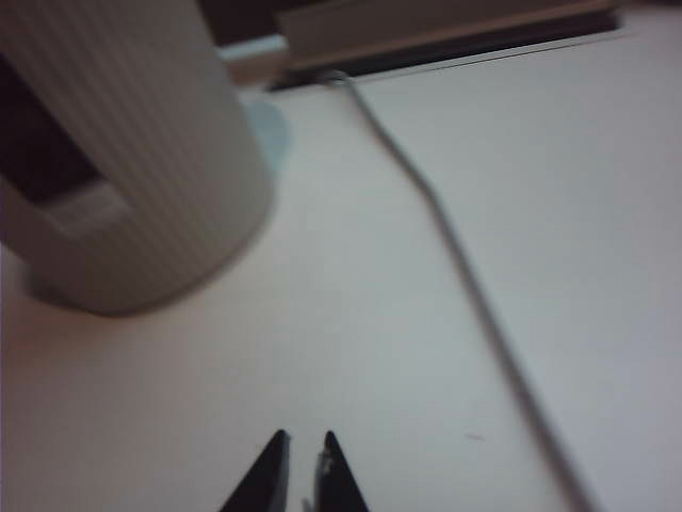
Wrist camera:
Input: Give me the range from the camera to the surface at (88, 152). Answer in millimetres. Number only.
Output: 267
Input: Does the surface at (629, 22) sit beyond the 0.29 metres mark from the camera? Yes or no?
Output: yes
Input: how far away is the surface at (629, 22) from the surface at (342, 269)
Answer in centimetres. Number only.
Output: 33.9
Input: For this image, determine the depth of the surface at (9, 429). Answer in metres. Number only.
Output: 0.307
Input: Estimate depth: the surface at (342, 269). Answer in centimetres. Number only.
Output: 30.6
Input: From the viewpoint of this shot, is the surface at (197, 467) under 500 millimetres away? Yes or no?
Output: yes
